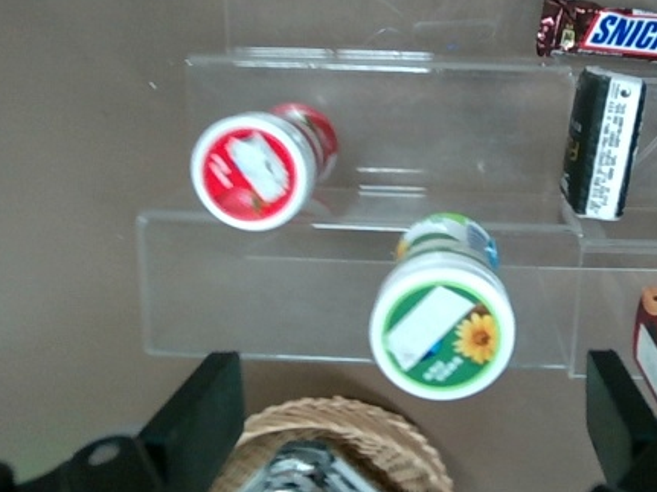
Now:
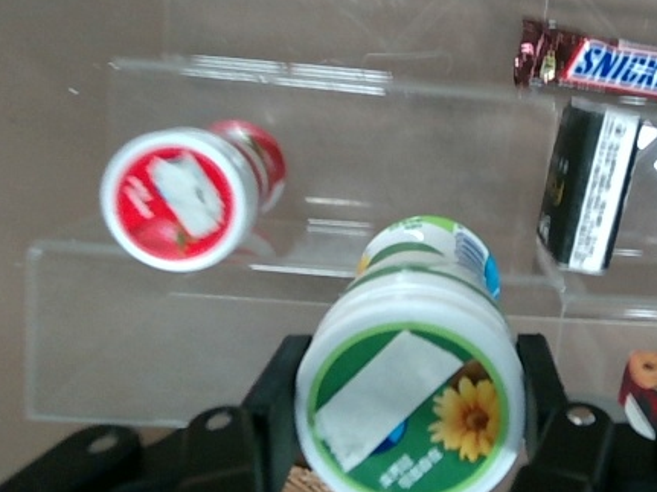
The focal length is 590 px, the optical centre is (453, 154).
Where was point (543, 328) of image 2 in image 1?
[565, 268]
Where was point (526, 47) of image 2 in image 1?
[547, 21]
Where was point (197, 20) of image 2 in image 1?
[252, 16]
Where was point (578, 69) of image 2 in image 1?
[595, 37]
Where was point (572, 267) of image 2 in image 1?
[589, 215]
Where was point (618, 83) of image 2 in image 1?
[633, 47]
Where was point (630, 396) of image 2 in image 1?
[642, 323]
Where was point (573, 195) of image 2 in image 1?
[586, 153]
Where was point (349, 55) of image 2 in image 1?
[388, 38]
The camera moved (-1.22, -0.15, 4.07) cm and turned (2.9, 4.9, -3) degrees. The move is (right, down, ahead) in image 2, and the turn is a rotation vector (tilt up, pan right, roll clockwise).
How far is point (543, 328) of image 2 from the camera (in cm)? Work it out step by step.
Match in image 1: (565, 268)
Lens distortion: small
Without the rotation = (565, 268) rotated by (-2.9, -4.9, 3) degrees = (508, 302)
Disparity in x = 508 - 543 = -35 px
Pixels from centre = 508 - 453 = 55 px
Depth = (focal length * move right - pixels from centre * move ahead) / disparity = (590 * (-1.22) - 55 * 4.07) / (-35) = (-719.8 - 223.85) / (-35) = -943.65 / (-35) = 27.0 cm
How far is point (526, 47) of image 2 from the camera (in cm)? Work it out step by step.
Match in image 1: (547, 21)
Lens distortion: small
Without the rotation = (547, 21) rotated by (-2.9, -4.9, 3) degrees = (501, 57)
Disparity in x = 501 - 526 = -25 px
Pixels from centre = 501 - 453 = 48 px
Depth = (focal length * move right - pixels from centre * move ahead) / disparity = (590 * (-1.22) - 48 * 4.07) / (-25) = (-719.8 - 195.36) / (-25) = -915.16 / (-25) = 36.6 cm
